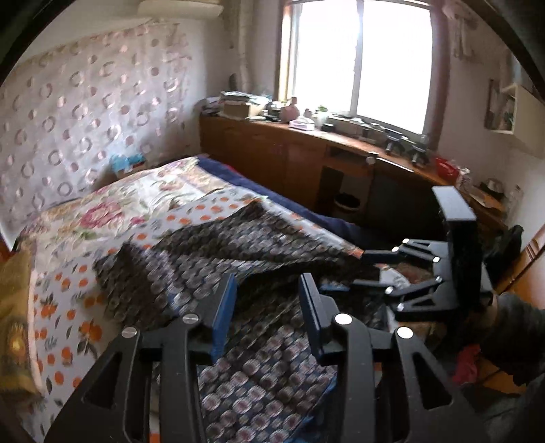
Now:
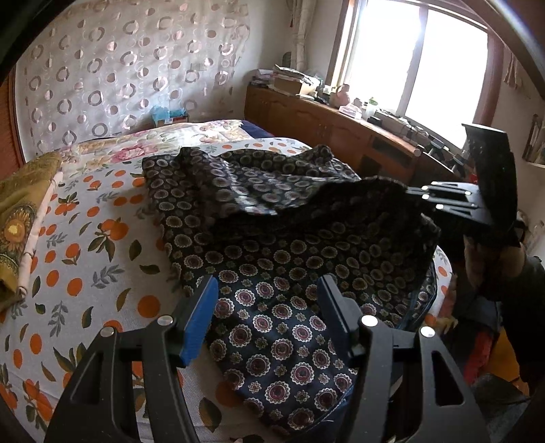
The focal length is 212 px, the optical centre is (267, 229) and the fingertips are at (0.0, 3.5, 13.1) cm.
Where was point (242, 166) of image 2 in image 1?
[179, 253]
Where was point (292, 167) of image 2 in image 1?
[226, 251]
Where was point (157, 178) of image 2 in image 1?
[107, 286]
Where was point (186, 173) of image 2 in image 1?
[130, 272]
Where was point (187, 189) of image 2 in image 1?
[133, 290]
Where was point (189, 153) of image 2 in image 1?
[129, 251]
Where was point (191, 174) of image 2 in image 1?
[134, 276]
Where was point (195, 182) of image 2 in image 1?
[138, 284]
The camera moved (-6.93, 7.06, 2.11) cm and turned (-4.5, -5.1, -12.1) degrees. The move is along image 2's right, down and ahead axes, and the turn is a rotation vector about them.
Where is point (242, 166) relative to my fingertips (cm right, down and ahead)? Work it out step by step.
Match in image 1: (179, 253)
Lens distortion: small
Corrected for the turn = (179, 253) rotated by (4.5, 5.1, 12.1) degrees = (199, 220)
Shift in y = 220 - 166 = 54 px
Pixels from centre = 220 - 229 = -9 px
Depth = (focal length * move down - pixels from centre * move ahead) / shift = (212 * 7.06 - (-9) * 2.11) / 54 = (1496.72 - (-18.99)) / 54 = 1515.71 / 54 = 28.1 cm
Right of the camera ~ -3.5 cm
Down from the camera ~ -8.8 cm
From the fingertips = (right, down, depth) - fingertips = (-3.5, -8.8, 28.1) - (0.0, 3.5, 13.1) = (-3.5, -12.3, 15.0) cm
Between the fingers? no
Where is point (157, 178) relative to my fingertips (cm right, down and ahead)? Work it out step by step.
Match in image 1: (107, 286)
Lens distortion: too large to triangulate
Depth ~ 22.6 cm
Right of the camera ~ -13.4 cm
Down from the camera ~ -6.2 cm
From the fingertips = (right, down, depth) - fingertips = (-13.4, -6.2, 22.6) - (0.0, 3.5, 13.1) = (-13.4, -9.7, 9.5) cm
Between the fingers? no
